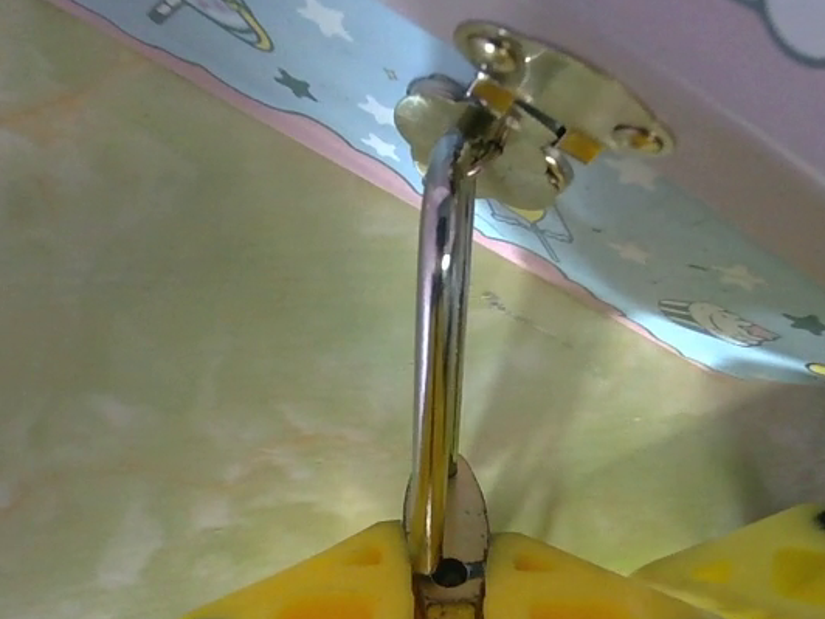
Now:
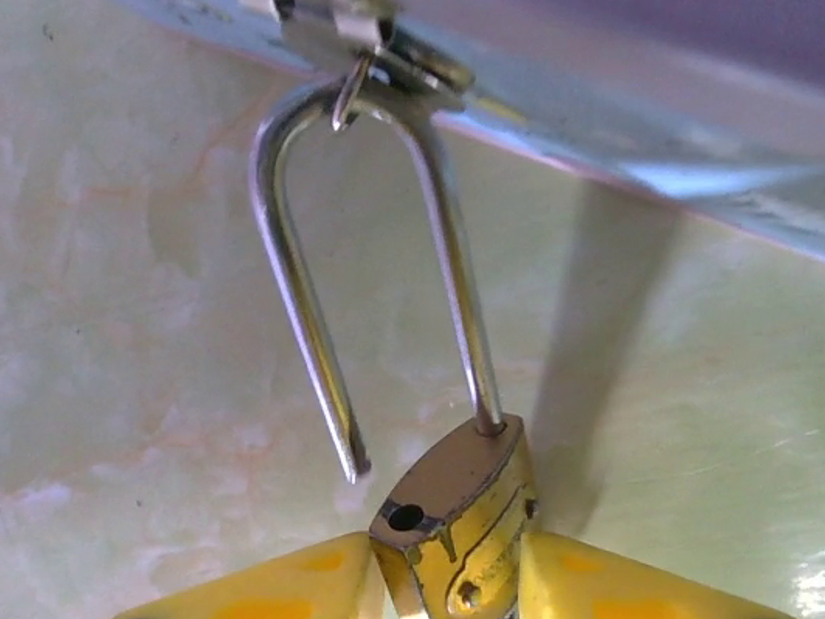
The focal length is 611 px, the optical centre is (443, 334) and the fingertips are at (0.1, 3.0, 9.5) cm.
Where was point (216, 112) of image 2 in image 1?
[10, 88]
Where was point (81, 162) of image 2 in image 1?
out of view
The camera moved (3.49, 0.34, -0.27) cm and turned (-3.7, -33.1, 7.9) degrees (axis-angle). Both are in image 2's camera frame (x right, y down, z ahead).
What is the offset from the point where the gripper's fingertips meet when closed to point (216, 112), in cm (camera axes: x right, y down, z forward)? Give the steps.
In image 1: (10, 88)
Lens distortion: small
With the camera's turn undone = (10, 88) rotated by (3.7, 33.1, -7.9) degrees = (389, 124)
Parallax in x = 389 − 216 = 173 px
Pixels from centre = 389 − 443 = -54 px
Depth = (focal length × move right − pixels from centre × move ahead) / parallax = (611 × 3.49 − (-54) × (-0.27)) / 173 = (2132.39 − 14.58) / 173 = 2117.81 / 173 = 12.2 cm
Right of the camera = (x − centre x) × depth / focal length = (216 − 443) × 12.2 / 611 = -4.5 cm
Down from the camera = (y − centre y) × depth / focal length = (112 − 334) × 12.2 / 611 = -4.4 cm
From the fingertips = (right, down, depth) − fingertips = (-4.5, -4.4, 12.2) − (0.1, 3.0, 9.5) = (-4.6, -7.4, 2.7) cm
Between the fingers? no
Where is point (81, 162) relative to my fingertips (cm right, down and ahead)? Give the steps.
In image 1: out of view, so can't triangulate
Depth ≈ 13.5 cm
Right of the camera = (x − centre x) × depth / focal length = (81 − 443) × 13.5 / 611 = -8.0 cm
Down from the camera = (y − centre y) × depth / focal length = (162 − 334) × 13.5 / 611 = -3.8 cm
From the fingertips = (right, down, depth) − fingertips = (-8.0, -3.8, 13.5) − (0.1, 3.0, 9.5) = (-8.1, -6.8, 4.0) cm
Between the fingers? no
